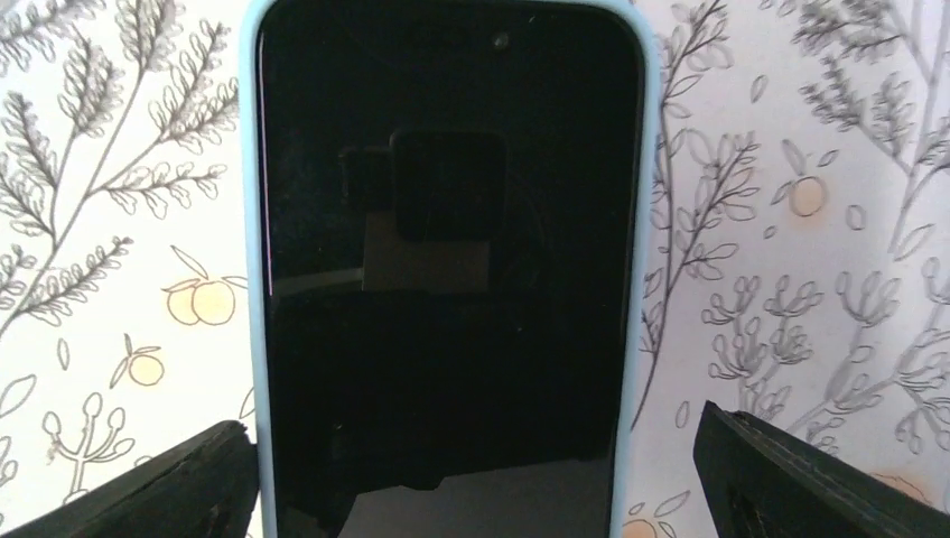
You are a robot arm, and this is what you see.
Across the image, toward the phone, which way does the light blue case at (255,277) need to go? Left or right?
Right.
With the light blue case at (255,277) as the reference, is the phone down or up on screen?
Up.
